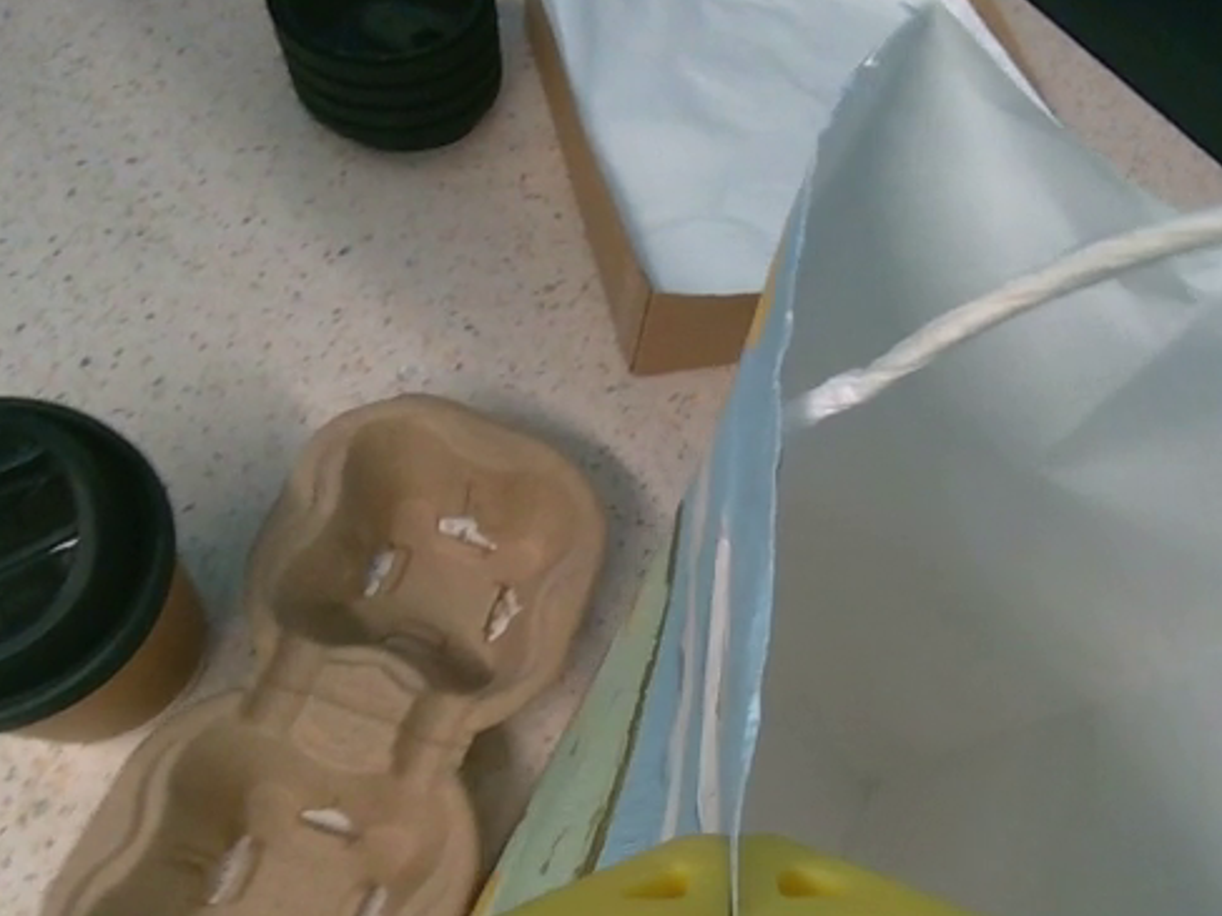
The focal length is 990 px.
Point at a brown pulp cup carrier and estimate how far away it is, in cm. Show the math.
Position in the image: (277, 846)
Opposite edges: (220, 696), (478, 846)
Apparent size = √((478 - 220)² + (846 - 696)²) = 298 px
Actual size ≈ 9.1 cm
Distance = focal length · actual size / apparent size = 990 · 9.1 / 298 = 30.2 cm
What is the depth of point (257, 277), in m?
0.393
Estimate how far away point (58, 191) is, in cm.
39.0
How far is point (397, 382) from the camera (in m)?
0.387
